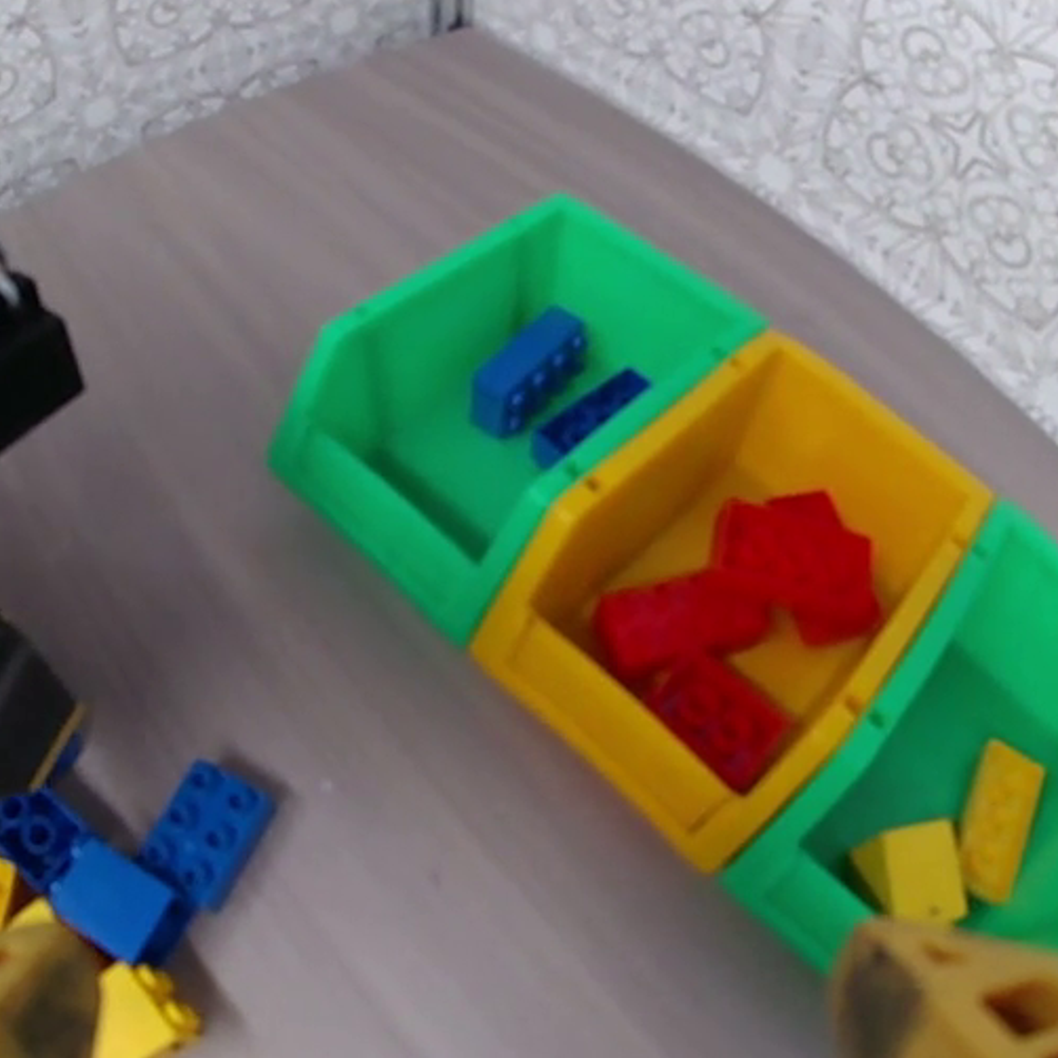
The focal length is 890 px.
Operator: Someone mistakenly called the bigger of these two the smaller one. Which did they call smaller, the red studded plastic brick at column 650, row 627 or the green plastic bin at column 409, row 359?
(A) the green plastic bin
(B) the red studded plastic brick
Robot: A
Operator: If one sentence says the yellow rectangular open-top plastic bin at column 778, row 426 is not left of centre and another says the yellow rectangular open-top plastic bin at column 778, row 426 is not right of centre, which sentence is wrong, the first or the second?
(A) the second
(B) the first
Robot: A
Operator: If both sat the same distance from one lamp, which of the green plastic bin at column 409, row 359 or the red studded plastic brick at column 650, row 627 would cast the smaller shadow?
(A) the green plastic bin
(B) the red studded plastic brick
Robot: B
